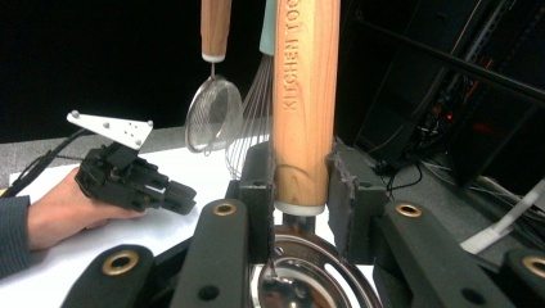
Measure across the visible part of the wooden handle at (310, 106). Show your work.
Physical size ≈ 2.1 cm
Endpoints: (273, 105), (333, 108)
Apparent size = √((333 - 273)² + (108 - 105)²) = 60 px
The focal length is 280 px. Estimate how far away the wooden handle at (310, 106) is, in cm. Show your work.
Depth = focal length × physical size / apparent size = 280 × 2.1 / 60 = 9.8 cm
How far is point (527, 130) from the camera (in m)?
1.563
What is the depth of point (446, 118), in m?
1.827
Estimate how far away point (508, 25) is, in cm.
152.8
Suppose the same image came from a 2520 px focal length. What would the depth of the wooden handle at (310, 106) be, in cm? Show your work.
Depth = focal length × physical size / apparent size = 2520 × 2.1 / 60 = 88.2 cm
